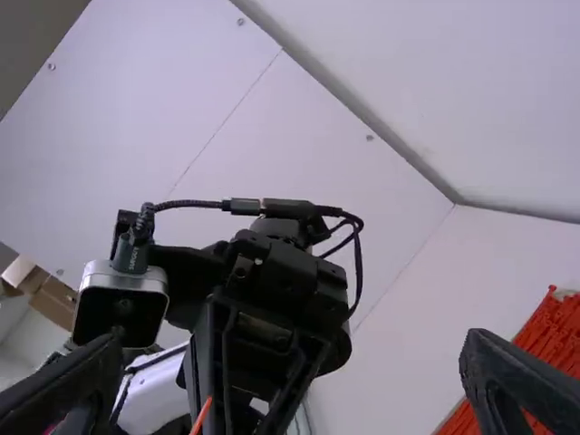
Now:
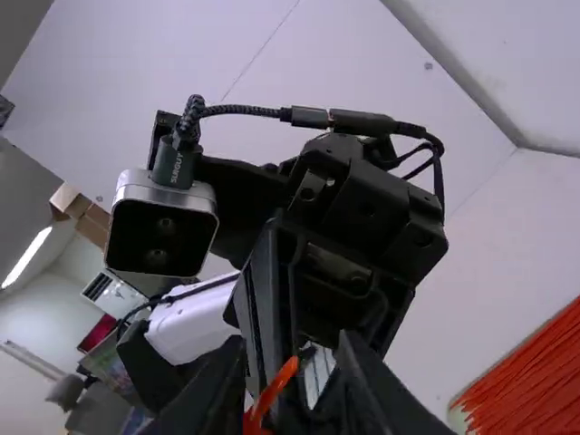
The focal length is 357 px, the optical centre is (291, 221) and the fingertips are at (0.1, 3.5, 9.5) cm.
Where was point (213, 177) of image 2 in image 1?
[164, 261]
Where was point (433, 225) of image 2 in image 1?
[337, 292]
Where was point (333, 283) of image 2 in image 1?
[262, 344]
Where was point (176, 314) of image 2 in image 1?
[138, 384]
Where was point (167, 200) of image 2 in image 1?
[125, 285]
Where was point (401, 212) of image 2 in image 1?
[311, 283]
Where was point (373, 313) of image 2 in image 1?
[295, 366]
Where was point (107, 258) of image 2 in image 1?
[73, 338]
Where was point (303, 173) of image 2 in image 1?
[235, 256]
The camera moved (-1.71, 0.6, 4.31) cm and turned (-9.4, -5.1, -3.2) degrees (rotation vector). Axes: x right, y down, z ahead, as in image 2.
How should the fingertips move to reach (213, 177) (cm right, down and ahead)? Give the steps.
Match in image 1: (164, 261)
Lens distortion: small
With the camera's turn undone = (164, 261) rotated by (9.4, 5.1, 3.2) degrees = (199, 196)
Disparity in y = 196 - 177 = 19 px
Pixels from centre = 196 - 221 = -25 px
Depth = (focal length × move down - pixels from centre × move ahead) / disparity = (357 × 0.6 - (-25) × 4.31) / 19 = (214.2 - (-107.75)) / 19 = 321.95 / 19 = 16.9 cm
Right of the camera = (x - centre x) × depth / focal length = (213 - 291) × 16.9 / 357 = -3.7 cm
Down from the camera = (y - centre y) × depth / focal length = (177 - 221) × 16.9 / 357 = -2.1 cm
From the fingertips = (right, down, depth) - fingertips = (-3.7, -2.1, 16.9) - (0.1, 3.5, 9.5) = (-3.8, -5.6, 7.4) cm
Between the fingers? no
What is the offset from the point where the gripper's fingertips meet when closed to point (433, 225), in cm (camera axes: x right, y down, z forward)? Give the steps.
Match in image 1: (337, 292)
Lens distortion: small
With the camera's turn undone = (337, 292) rotated by (9.4, 5.1, 3.2) degrees = (366, 236)
Disparity in x = 366 - 433 = -67 px
Pixels from centre = 366 - 291 = 75 px
Depth = (focal length × move right - pixels from centre × move ahead) / disparity = (357 × (-1.71) - 75 × 4.31) / (-67) = (-610.47 - 323.25) / (-67) = -933.72 / (-67) = 13.9 cm
Right of the camera = (x - centre x) × depth / focal length = (433 - 291) × 13.9 / 357 = 5.5 cm
Down from the camera = (y - centre y) × depth / focal length = (225 - 221) × 13.9 / 357 = 0.2 cm
From the fingertips = (right, down, depth) - fingertips = (5.5, 0.2, 13.9) - (0.1, 3.5, 9.5) = (5.4, -3.3, 4.4) cm
Between the fingers? no
